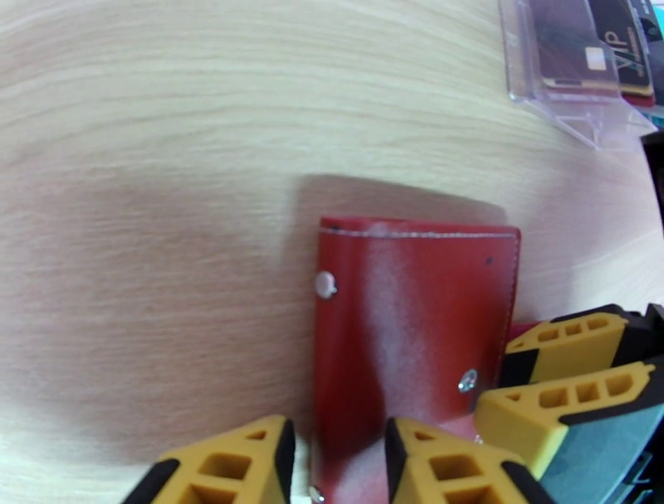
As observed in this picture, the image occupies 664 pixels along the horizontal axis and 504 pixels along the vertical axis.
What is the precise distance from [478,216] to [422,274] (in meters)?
0.044

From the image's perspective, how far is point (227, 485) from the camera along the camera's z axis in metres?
0.056

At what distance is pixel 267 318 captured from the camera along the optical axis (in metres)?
0.090

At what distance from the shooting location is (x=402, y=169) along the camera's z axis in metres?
0.099

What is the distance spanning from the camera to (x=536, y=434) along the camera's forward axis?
0.250ft

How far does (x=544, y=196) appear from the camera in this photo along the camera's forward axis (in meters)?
0.132

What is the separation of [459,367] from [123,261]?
102mm

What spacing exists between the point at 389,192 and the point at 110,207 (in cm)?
7.6

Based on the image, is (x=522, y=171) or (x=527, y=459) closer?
(x=527, y=459)

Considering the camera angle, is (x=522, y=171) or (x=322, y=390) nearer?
(x=322, y=390)

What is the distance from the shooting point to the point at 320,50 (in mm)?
83

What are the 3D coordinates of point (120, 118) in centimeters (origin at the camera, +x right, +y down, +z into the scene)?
(-5.1, -3.4, 6.6)

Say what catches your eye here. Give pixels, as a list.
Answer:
- credit cards [618,49]
- clear plastic rack [581,112]

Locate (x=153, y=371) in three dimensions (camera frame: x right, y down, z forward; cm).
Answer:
(-4.8, 3.0, 7.9)

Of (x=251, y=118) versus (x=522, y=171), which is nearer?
(x=251, y=118)

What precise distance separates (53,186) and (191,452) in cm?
7.1

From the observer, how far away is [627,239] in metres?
0.199

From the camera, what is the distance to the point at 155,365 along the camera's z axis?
0.261ft
